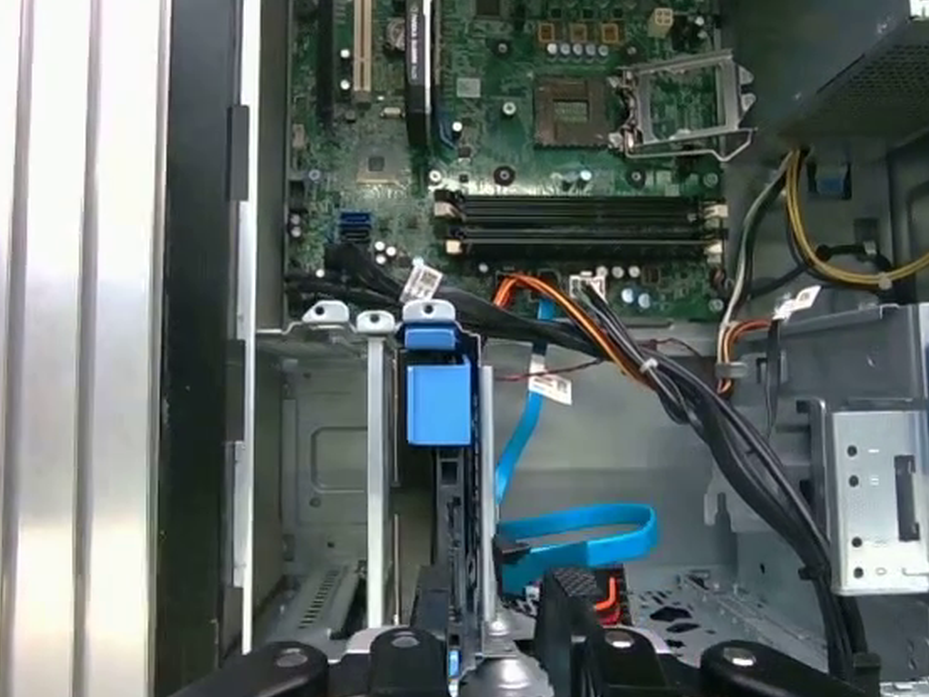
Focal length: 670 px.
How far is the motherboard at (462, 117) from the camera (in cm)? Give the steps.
Real size ~ 24.3 cm
Endpoints: (291, 111), (737, 128)
Size in the image = sqrt((737 - 291)**2 + (128 - 111)**2) = 446 px
Distance = focal length * real size / size in the image = 670 * 24.3 / 446 = 36.5 cm
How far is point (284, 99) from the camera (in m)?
0.37
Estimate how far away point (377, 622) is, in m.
0.21
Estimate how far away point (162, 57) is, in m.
0.39
